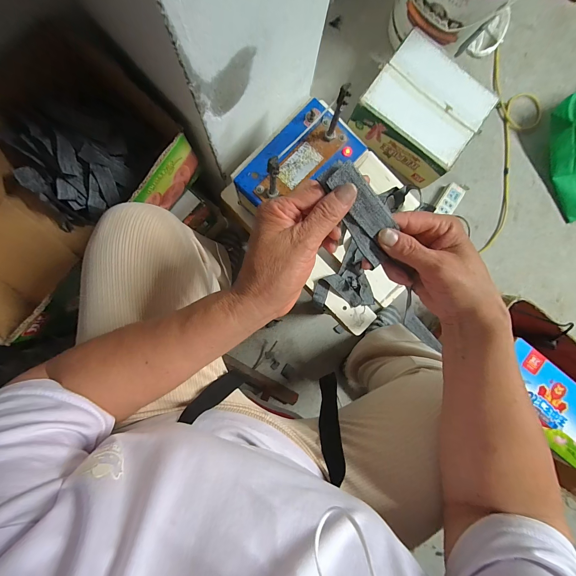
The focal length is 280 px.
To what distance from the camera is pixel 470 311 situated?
257 millimetres

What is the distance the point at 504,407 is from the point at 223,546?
0.857ft

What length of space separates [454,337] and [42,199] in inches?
24.30

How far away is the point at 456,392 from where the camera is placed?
28.5cm

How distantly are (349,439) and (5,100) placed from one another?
659mm

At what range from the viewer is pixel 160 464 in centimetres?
19.3

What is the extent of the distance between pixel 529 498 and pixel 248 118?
568 mm

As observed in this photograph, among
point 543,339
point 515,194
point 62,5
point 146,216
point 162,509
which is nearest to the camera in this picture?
point 162,509

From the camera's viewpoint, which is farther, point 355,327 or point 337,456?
point 355,327

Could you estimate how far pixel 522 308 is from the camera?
24.78 inches

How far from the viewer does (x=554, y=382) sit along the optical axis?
23.79 inches

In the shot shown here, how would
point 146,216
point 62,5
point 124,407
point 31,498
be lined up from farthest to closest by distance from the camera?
point 62,5, point 146,216, point 124,407, point 31,498

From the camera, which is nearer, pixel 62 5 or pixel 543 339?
pixel 62 5

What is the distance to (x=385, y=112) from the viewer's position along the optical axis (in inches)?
28.02

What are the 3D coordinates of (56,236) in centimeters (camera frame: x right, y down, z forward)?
(-40.2, -9.0, 48.5)

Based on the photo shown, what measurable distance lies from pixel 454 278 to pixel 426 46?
2.550ft

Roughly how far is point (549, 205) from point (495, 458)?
3.075 feet

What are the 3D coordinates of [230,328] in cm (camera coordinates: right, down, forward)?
(-4.8, 3.4, 22.9)

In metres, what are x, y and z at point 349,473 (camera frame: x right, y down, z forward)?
(0.076, 0.229, 0.343)

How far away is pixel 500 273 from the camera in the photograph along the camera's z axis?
2.758ft

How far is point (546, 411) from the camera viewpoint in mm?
596

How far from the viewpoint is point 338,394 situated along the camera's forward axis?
801 mm

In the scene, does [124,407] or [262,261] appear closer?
[262,261]
